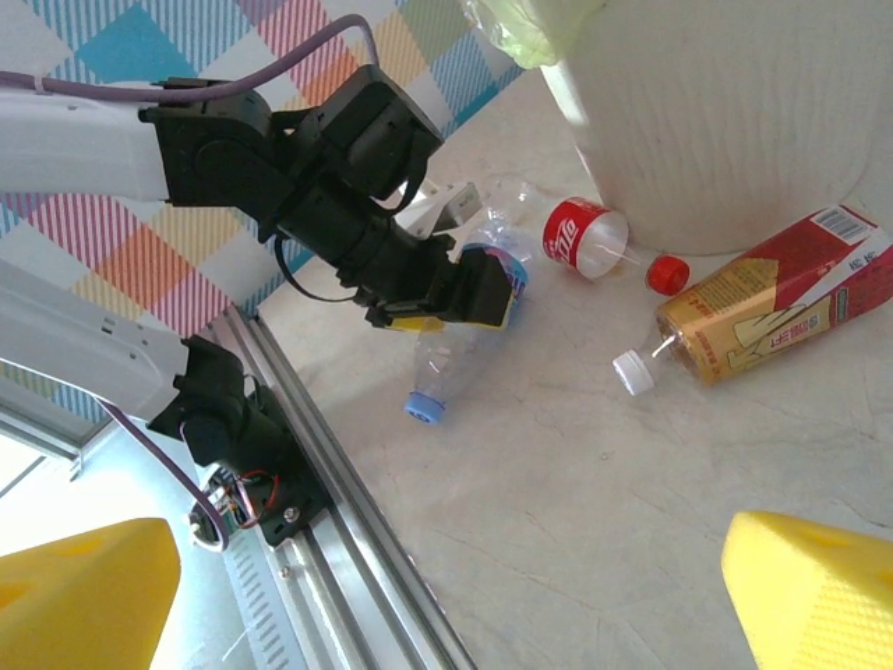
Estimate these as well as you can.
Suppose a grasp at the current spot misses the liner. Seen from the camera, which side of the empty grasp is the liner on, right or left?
right
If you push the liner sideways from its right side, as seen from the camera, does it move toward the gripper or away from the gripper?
toward the gripper
